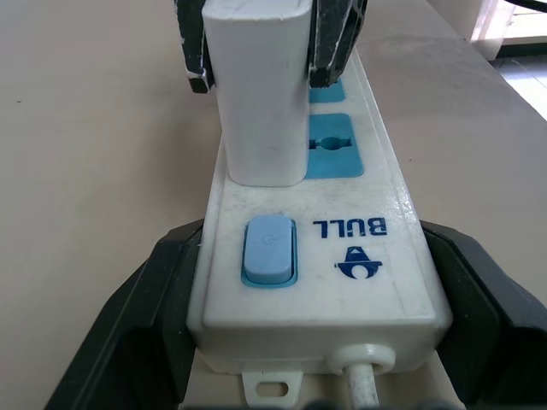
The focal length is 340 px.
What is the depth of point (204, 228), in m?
0.09
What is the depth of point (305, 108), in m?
0.09
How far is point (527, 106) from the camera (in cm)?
17.8
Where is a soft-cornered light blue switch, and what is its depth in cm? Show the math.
Position in the image: (270, 250)
Endpoints: (244, 250), (296, 250)
Span in pixels = 296 - 244 = 52 px
Real span ≈ 1.2 cm
Distance from the camera = focal length × real span / span in pixels = 340 × 1.2 / 52 = 7.8 cm
